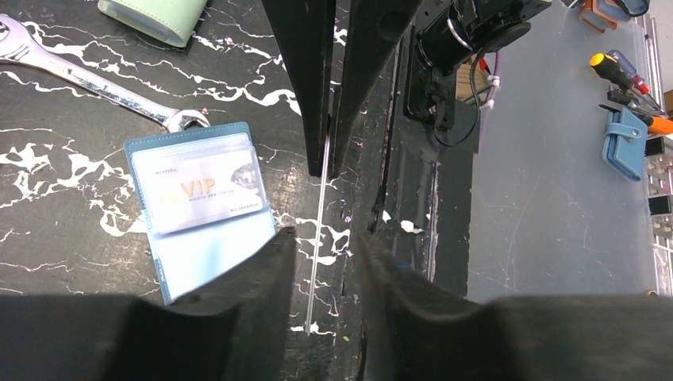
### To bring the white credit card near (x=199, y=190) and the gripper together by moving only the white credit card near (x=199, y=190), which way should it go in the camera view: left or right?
right

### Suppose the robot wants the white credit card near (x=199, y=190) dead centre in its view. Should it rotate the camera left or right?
left

